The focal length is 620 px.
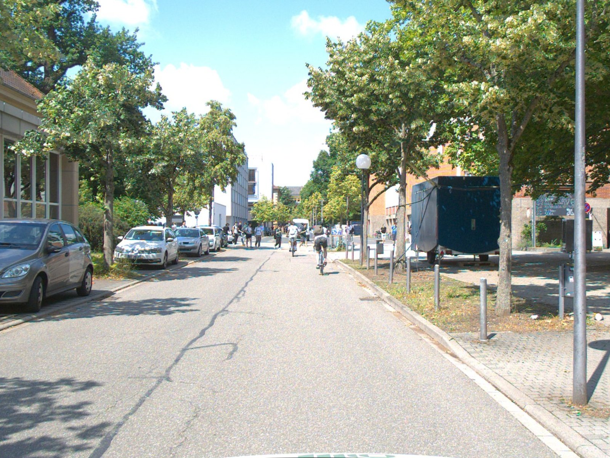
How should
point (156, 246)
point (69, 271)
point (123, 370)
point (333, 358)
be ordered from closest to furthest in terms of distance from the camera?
point (123, 370) → point (333, 358) → point (69, 271) → point (156, 246)

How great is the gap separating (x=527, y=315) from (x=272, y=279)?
9.93m

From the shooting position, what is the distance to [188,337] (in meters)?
8.47

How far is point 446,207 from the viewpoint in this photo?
2119 centimetres

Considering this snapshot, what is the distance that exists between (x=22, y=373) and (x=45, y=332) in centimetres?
265

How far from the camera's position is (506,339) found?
796 cm

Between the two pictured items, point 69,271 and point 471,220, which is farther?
point 471,220

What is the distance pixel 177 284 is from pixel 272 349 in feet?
31.0

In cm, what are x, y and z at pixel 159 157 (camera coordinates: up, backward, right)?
(283, -2582, -607)

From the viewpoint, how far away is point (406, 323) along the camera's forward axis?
9.93 m

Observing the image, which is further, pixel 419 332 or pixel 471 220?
pixel 471 220

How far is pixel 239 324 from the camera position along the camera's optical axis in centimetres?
977

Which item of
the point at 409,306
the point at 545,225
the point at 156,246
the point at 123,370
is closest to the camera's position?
the point at 123,370

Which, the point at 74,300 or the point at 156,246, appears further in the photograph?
the point at 156,246

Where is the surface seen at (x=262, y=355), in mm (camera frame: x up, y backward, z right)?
(-1433, -7313, -508)

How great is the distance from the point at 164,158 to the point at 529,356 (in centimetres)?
2130

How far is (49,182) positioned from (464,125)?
48.3ft

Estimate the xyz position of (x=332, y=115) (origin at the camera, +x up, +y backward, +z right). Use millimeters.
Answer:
(3412, -19362, 855)

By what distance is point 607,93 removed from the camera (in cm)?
1747

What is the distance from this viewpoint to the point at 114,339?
8.39 m

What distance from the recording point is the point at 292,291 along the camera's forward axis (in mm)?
14909

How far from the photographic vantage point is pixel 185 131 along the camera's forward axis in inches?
1058

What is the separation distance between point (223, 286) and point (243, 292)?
1.76 m
